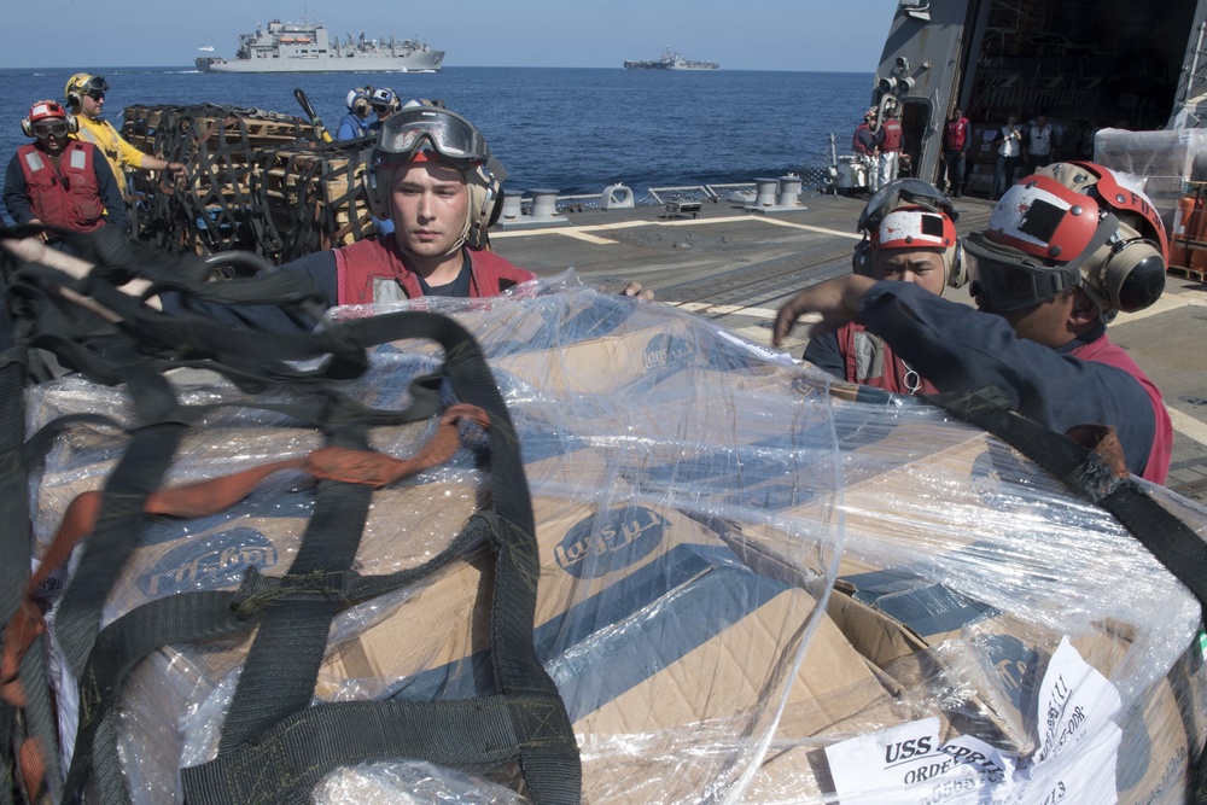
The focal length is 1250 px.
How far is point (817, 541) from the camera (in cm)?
175.9
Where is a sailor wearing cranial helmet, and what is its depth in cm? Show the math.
Pixel: (1035, 308)
Endpoints: (788, 301), (1150, 304)
Size in the image = √((1150 - 788)² + (304 - 301)²) = 362 px
Physical size ≈ 60.2 cm
Depth = focal length · physical size / size in the image = 1250 · 60.2 / 362 = 207.9 cm
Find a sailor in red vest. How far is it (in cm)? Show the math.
Pixel: (423, 217)
Endpoints: (165, 308), (502, 167)
Size in the image = √((502 - 165)² + (308 - 167)²) = 365 px
Physical size ≈ 72.3 cm
Depth = focal length · physical size / size in the image = 1250 · 72.3 / 365 = 247.6 cm
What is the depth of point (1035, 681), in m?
1.721
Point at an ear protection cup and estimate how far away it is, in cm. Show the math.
Pixel: (483, 206)
Endpoints: (477, 248), (487, 170)
Size in the image = √((487 - 477)² + (248 - 170)²) = 79 px
Physical size ≈ 16.7 cm
Depth = focal length · physical size / size in the image = 1250 · 16.7 / 79 = 264.2 cm
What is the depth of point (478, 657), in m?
1.647
